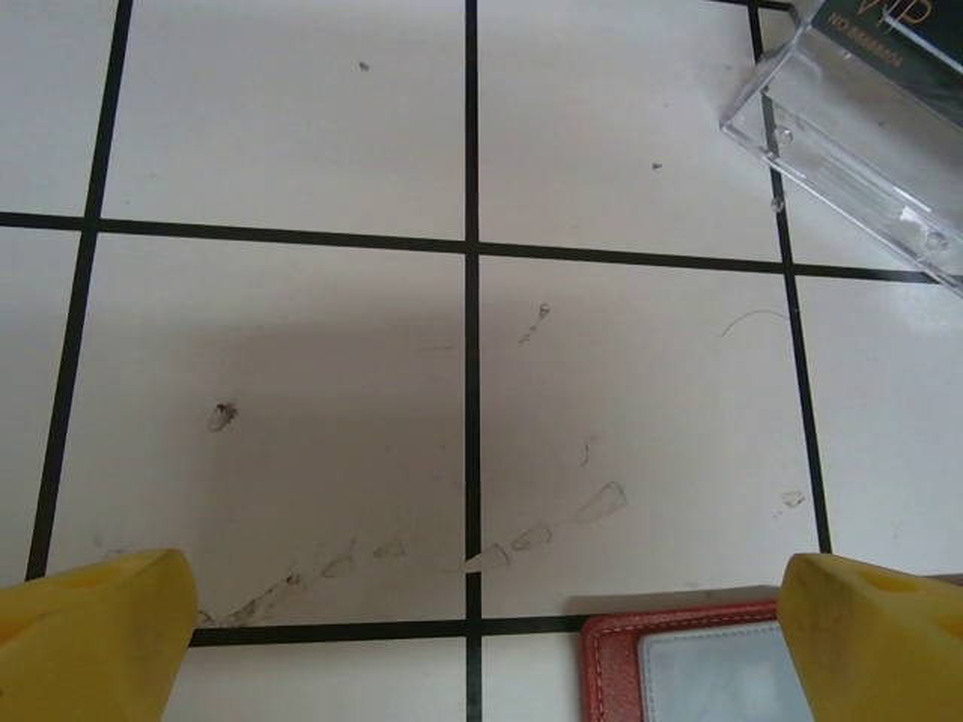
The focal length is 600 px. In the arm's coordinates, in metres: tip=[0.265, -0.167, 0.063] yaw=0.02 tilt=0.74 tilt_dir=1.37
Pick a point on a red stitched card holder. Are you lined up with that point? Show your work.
Red stitched card holder: pixel (610, 638)
Where the gripper would land, going straight down: (441, 558)
Error right in the picture ~ 0.042 m
Error up in the picture ~ -0.019 m
Picture right, in the arm's axes = (cos(yaw), sin(yaw)) = (cos(0.02), sin(0.02)) = (1.000, 0.020)
Picture up, in the arm's axes = (-sin(yaw), cos(yaw)) = (-0.020, 1.000)
Move = error right * picture right + error up * picture up = 0.042 * (1.000, 0.020) + (-0.019) * (-0.020, 1.000) = (0.042, -0.018) m
New position = tip + move = (0.265, -0.167) + (0.042, -0.018) = (0.307, -0.185) m
Length of the move = sqrt(0.042**2 + (-0.018)**2) = 0.046 m
Lined up (within 0.02 m)? 0.046 >= 0.02, so no
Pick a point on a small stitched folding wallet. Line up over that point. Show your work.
Small stitched folding wallet: pixel (710, 662)
Where the gripper would land, going straight down: (441, 558)
Error right in the picture ~ 0.069 m
Error up in the picture ~ -0.026 m
Picture right, in the arm's axes = (cos(yaw), sin(yaw)) = (cos(0.02), sin(0.02)) = (1.000, 0.020)
Picture up, in the arm's axes = (-sin(yaw), cos(yaw)) = (-0.020, 1.000)
Move = error right * picture right + error up * picture up = 0.069 * (1.000, 0.020) + (-0.026) * (-0.020, 1.000) = (0.070, -0.025) m
New position = tip + move = (0.265, -0.167) + (0.070, -0.025) = (0.335, -0.192) m
Length of the move = sqrt(0.070**2 + (-0.025)**2) = 0.074 m
Lined up already (within 0.02 m)? 0.074 >= 0.02, so no
